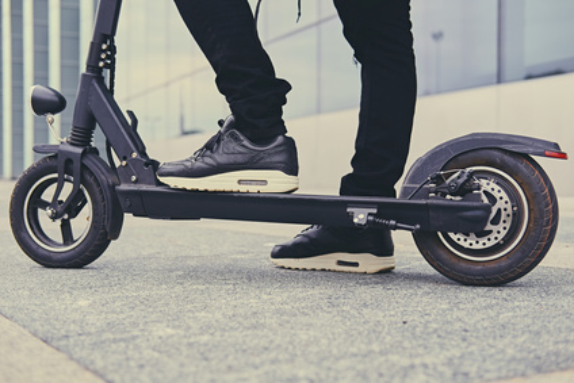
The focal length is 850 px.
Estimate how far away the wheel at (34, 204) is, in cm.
181.5
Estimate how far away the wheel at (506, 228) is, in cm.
149.0
